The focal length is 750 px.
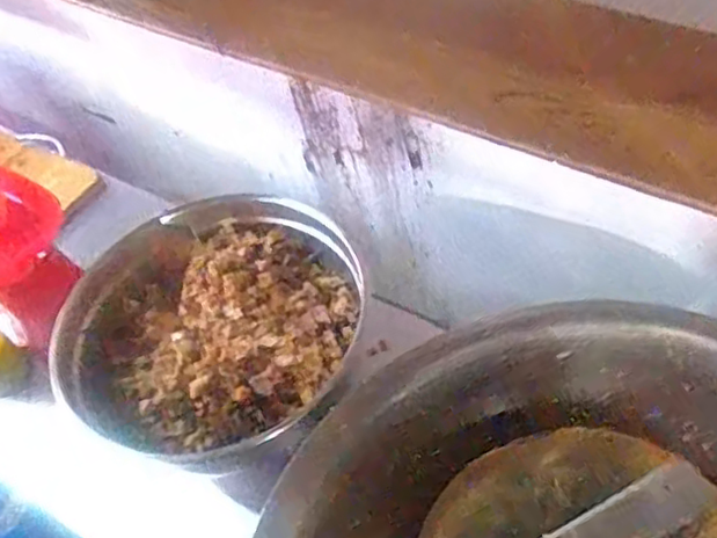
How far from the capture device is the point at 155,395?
77.4cm

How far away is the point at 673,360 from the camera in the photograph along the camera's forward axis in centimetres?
67.4

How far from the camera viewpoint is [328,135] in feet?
3.336

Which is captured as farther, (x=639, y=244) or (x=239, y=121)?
(x=239, y=121)

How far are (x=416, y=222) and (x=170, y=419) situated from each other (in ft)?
1.433

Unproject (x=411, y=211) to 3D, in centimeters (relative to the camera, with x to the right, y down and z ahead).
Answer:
(7.4, -7.9, 103.1)

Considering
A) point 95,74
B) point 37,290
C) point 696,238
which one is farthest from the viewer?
point 95,74

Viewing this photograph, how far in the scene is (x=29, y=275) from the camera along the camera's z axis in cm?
91.0

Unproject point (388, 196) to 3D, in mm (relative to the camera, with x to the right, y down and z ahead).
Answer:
(43, -100, 1040)

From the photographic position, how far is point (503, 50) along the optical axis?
0.648 m

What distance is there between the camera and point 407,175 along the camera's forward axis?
0.972 metres

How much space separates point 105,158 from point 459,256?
777 mm

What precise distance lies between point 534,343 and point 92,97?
99.8 centimetres

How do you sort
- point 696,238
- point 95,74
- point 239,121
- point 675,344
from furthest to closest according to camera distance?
1. point 95,74
2. point 239,121
3. point 696,238
4. point 675,344

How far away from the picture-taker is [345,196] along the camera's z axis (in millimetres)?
1106

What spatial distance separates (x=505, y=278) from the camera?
99.7cm

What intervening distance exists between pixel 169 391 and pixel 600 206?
495mm

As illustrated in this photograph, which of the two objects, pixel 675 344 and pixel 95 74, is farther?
pixel 95 74

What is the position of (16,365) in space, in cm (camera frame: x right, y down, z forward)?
(-42.5, 12.2, 99.0)

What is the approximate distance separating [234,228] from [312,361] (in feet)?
0.600

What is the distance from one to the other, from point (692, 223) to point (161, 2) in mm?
540

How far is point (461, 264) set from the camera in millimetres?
1034
